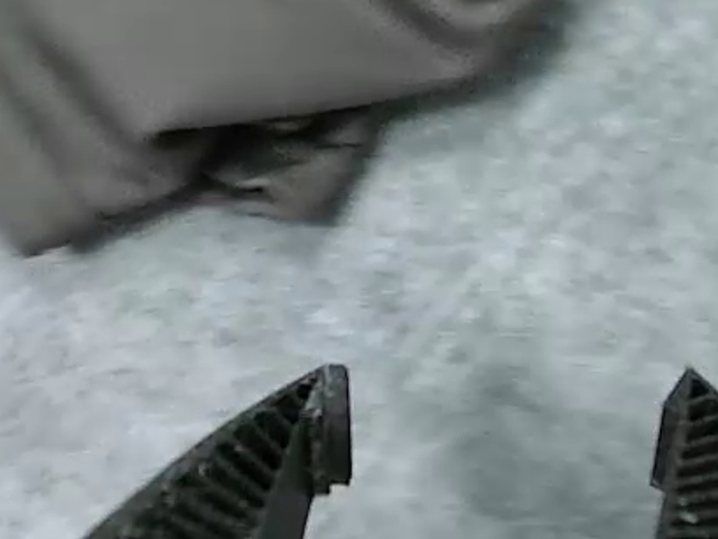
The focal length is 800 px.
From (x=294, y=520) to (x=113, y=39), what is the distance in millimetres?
97

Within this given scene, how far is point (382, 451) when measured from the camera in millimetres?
162

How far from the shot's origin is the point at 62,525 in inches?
6.57

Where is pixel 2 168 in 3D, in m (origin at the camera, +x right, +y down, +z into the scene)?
(-0.069, -0.020, 0.158)

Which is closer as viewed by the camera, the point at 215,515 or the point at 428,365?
the point at 215,515

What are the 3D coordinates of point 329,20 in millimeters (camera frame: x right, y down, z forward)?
(-6, -48, 153)

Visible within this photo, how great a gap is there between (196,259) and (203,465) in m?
0.07

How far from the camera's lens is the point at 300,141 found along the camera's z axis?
16.7 cm

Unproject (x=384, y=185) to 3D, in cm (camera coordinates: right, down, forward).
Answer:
(0.5, -1.7, 16.6)

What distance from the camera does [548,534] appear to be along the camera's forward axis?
15.7 centimetres

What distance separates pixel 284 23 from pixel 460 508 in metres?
0.10

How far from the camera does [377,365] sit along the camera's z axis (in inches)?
6.43

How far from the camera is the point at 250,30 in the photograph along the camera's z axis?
0.15m

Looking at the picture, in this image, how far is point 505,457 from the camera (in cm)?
15.9

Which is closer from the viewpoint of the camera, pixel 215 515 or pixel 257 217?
pixel 215 515

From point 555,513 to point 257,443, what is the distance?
2.92 inches

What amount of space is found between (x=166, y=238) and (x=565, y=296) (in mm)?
84

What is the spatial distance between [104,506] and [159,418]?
0.02 meters

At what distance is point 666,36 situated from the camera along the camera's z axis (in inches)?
6.37

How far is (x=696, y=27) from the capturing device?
0.529 feet
